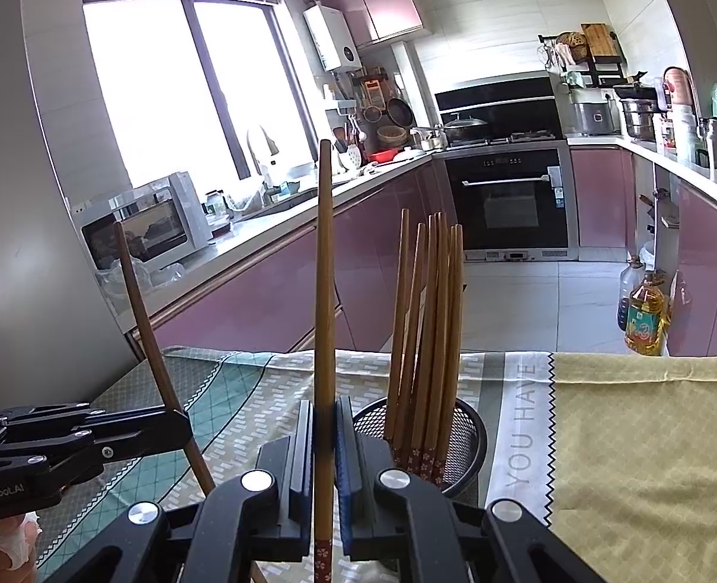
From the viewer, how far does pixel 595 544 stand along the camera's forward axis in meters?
0.161

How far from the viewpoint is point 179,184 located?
90.3cm

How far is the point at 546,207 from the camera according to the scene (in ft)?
6.697

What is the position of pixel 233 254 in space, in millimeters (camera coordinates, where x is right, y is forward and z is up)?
(-328, 918, 100)

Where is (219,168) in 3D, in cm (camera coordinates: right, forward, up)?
(-69.2, 169.1, 64.0)

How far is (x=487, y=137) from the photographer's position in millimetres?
2218

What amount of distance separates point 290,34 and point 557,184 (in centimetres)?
198.7

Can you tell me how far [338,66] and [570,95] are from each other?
1.644 metres

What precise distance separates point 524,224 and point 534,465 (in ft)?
7.304

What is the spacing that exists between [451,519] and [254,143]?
66.22 inches

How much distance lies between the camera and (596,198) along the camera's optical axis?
1.846m

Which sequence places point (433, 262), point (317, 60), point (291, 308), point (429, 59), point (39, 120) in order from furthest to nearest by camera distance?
1. point (429, 59)
2. point (317, 60)
3. point (291, 308)
4. point (39, 120)
5. point (433, 262)

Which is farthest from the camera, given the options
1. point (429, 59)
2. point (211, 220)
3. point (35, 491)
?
point (429, 59)

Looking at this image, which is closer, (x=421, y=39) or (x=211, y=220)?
(x=211, y=220)

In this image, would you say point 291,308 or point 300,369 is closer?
point 300,369

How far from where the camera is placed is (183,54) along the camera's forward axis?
1.436 metres

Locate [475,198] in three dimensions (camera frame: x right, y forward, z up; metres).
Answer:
(0.772, 2.252, 0.613)

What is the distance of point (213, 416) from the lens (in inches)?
15.88

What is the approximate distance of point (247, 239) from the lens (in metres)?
0.967

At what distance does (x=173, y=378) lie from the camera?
504 millimetres

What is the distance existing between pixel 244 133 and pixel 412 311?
6.410 ft

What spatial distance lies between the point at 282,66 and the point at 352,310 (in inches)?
71.60

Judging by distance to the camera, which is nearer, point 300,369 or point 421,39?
point 300,369
